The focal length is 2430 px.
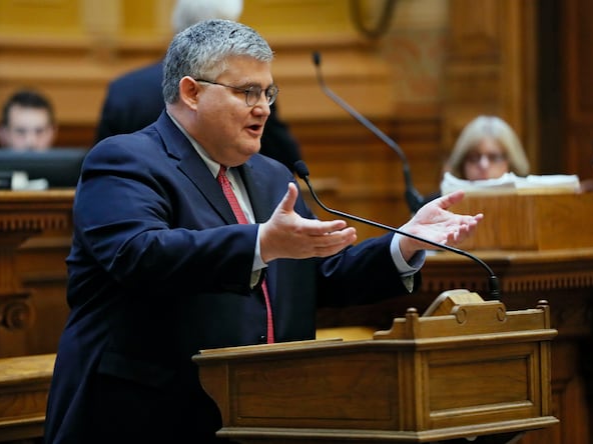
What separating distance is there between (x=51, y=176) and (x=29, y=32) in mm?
4688

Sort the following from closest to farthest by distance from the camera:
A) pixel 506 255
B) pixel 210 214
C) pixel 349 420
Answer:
pixel 349 420 → pixel 210 214 → pixel 506 255

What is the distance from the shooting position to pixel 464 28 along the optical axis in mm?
13507

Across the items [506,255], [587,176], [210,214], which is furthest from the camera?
[587,176]

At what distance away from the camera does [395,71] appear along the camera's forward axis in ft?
45.9

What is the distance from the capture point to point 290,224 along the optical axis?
4738 mm

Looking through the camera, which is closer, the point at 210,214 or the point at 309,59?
the point at 210,214

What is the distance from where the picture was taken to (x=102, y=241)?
517 cm

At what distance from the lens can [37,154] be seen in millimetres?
9094

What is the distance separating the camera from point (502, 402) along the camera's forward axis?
4847mm

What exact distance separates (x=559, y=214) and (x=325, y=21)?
22.6 ft

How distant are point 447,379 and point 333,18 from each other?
970cm

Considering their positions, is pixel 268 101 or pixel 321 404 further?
pixel 268 101

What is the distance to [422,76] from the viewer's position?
546 inches

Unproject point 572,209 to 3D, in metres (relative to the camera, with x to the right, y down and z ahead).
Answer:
(0.86, -0.04, 7.54)

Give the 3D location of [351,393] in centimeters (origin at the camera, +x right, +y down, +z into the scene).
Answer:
(11, 33, 470)

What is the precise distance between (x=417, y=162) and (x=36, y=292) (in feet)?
15.3

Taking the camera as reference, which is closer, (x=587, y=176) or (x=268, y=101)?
(x=268, y=101)

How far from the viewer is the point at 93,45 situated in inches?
544

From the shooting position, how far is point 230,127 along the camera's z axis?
221 inches

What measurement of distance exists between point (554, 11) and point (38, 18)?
295 cm

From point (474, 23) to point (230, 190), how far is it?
779 centimetres

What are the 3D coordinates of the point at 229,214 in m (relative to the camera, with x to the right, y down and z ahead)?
(-0.15, -0.02, 5.64)
